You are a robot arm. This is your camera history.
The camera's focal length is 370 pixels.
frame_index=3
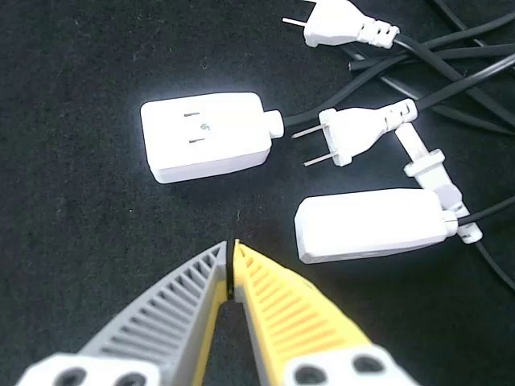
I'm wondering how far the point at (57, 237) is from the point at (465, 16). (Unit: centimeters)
about 21.4 centimetres
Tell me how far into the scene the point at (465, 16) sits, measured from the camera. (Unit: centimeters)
about 17.6 centimetres
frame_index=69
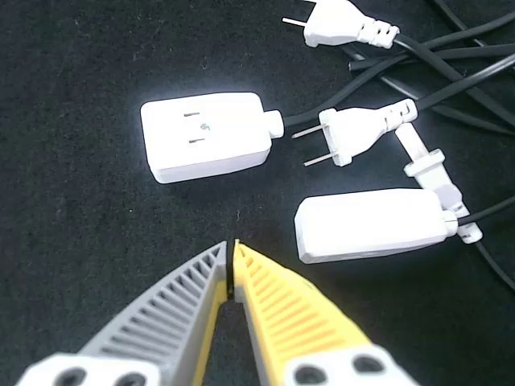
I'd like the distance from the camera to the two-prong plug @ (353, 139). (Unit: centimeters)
about 14.9 centimetres
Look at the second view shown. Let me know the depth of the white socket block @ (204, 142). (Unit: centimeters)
about 14.3 centimetres
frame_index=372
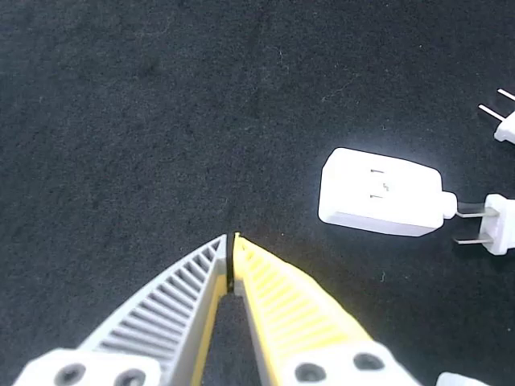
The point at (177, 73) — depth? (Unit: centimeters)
about 20.2 centimetres
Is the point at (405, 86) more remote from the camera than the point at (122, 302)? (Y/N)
Y
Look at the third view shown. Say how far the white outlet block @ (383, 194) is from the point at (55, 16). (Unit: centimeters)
about 21.5 centimetres
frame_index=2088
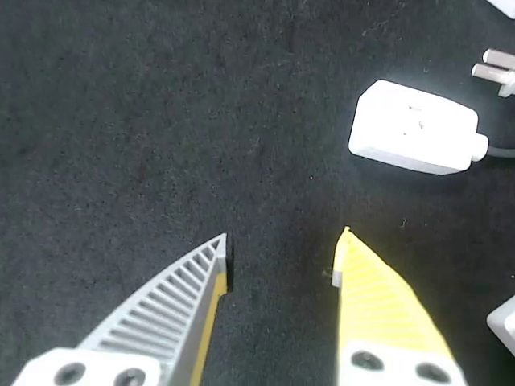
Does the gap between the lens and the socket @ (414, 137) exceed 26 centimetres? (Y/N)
N
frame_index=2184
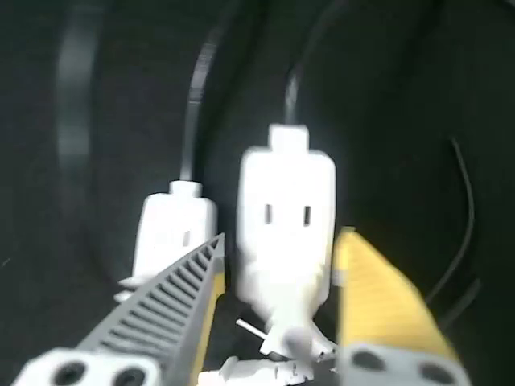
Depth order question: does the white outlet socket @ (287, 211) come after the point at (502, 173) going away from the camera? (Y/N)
N
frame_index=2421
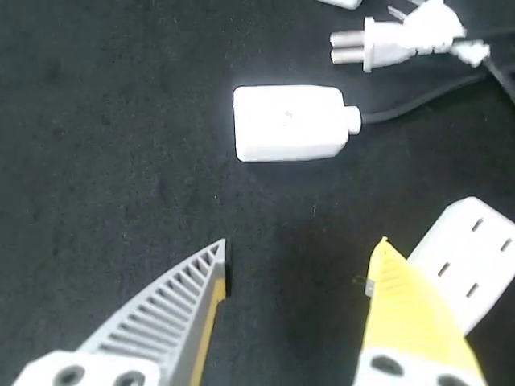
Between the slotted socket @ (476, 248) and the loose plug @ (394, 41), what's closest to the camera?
the slotted socket
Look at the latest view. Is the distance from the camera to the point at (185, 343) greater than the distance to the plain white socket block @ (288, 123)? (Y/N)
N
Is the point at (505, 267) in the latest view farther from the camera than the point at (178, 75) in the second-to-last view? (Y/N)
N
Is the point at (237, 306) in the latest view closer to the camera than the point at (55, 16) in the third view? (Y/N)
Y
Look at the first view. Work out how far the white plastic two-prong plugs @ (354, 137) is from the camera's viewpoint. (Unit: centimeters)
about 14.9 centimetres
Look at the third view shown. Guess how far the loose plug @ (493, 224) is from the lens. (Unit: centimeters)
about 15.4 centimetres
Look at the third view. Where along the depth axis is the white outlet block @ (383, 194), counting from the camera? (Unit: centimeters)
about 15.1 centimetres
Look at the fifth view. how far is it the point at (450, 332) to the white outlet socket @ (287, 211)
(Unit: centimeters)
about 9.5 centimetres
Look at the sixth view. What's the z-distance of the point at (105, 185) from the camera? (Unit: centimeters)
about 18.2 centimetres
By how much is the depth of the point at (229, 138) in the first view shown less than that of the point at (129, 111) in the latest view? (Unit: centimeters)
4.6 centimetres
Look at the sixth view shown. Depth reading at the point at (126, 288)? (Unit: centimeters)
about 16.6 centimetres
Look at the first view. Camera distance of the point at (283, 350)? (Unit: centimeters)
about 8.2 centimetres
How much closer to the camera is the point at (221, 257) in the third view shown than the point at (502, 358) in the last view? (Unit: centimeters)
2.6 centimetres
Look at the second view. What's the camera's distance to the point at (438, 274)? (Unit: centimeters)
about 14.6 centimetres
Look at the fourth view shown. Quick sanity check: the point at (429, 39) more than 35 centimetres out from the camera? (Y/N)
N
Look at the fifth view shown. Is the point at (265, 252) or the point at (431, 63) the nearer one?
the point at (265, 252)
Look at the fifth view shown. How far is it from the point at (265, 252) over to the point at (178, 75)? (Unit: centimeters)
about 9.5 centimetres
